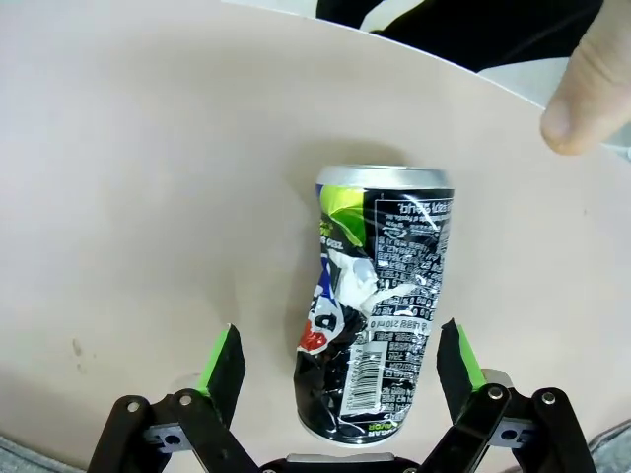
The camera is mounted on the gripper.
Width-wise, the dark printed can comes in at 4.6 cm.
